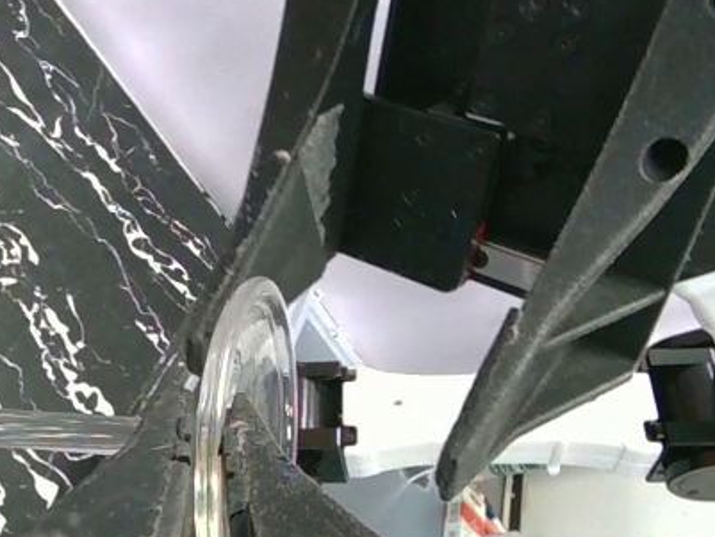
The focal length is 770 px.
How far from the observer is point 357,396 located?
1.723ft

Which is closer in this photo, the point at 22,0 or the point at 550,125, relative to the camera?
the point at 550,125

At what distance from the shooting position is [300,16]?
196 mm

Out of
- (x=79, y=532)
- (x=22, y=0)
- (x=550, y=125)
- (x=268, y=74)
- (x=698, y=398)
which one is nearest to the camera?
(x=79, y=532)

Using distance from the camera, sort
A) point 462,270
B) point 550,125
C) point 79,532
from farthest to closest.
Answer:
1. point 462,270
2. point 550,125
3. point 79,532

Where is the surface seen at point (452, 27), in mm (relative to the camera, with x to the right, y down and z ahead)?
(23, -62, 211)

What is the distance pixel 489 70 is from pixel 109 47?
0.574 m

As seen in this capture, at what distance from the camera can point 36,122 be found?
22.85 inches

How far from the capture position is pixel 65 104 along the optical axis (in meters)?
0.616

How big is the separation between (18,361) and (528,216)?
387mm

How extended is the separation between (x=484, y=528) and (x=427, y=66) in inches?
33.72

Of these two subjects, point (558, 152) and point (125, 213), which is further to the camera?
point (125, 213)

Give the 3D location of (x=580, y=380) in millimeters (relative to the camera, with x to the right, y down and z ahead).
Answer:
(53, 28, 198)

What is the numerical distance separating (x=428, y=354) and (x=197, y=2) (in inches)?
17.49

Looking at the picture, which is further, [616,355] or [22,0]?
[22,0]

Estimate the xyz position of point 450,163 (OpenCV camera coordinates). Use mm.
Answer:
(24, -28, 216)

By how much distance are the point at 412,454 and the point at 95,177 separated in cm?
33.5

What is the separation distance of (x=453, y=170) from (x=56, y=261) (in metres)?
0.415

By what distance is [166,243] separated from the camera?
0.667 meters

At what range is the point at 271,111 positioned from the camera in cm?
19.4

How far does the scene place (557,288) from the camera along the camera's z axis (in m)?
0.166

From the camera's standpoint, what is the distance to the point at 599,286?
188 millimetres

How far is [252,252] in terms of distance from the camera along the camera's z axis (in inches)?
7.04
